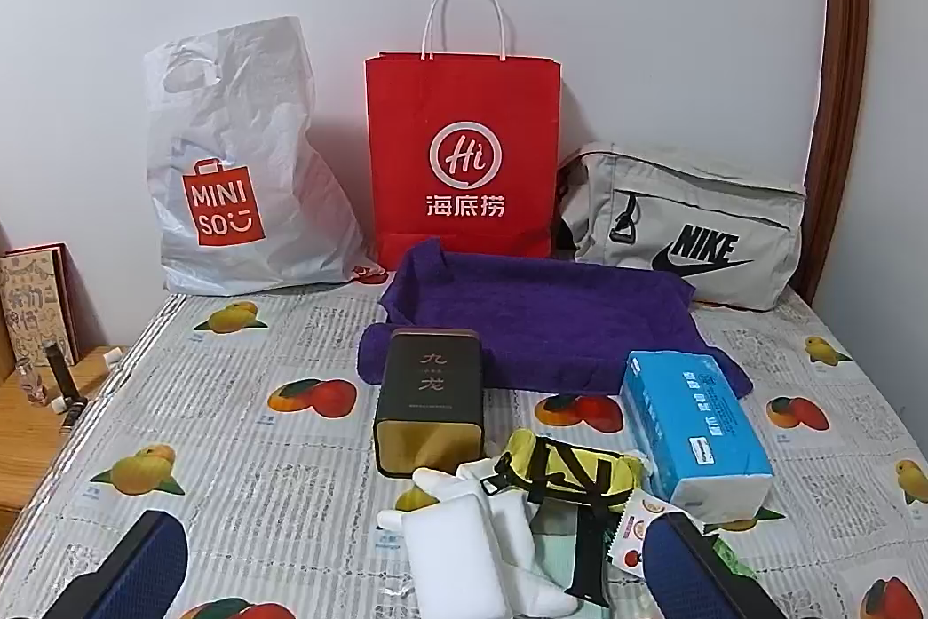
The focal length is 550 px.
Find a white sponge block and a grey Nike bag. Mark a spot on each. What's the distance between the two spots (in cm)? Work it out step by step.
White sponge block: at (457, 583), depth ~ 29.5 cm
Grey Nike bag: at (709, 222), depth ~ 60.4 cm
Gap in the image plane ~ 46.0 cm
Depth gap = 60.4 - 29.5 = 30.9 cm
Straight-line distance = sqrt(gap in the image plane**2 + depth gap**2) = sqrt(46.0**2 + 30.9**2) = 55.4 cm
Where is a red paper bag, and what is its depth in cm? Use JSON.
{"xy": [462, 134], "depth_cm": 59.9}
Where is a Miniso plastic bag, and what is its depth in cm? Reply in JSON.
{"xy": [249, 206], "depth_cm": 55.8}
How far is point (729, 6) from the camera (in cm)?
57.6
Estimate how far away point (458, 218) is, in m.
0.66
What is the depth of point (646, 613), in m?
0.31
